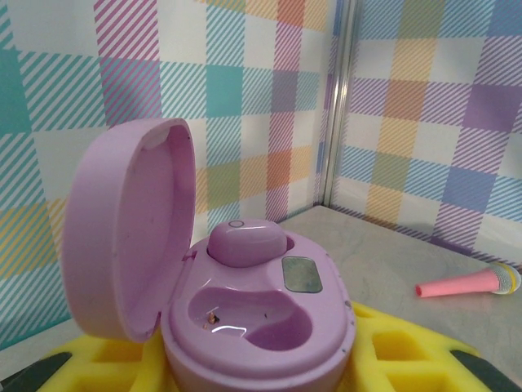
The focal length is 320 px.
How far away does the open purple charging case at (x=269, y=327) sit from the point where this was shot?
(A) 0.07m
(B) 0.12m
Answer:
(A) 0.07m
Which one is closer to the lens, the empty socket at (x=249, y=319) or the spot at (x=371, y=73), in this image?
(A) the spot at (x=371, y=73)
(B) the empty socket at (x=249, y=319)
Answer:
(B) the empty socket at (x=249, y=319)
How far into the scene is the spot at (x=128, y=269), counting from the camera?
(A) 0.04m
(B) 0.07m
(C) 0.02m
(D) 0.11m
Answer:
(B) 0.07m
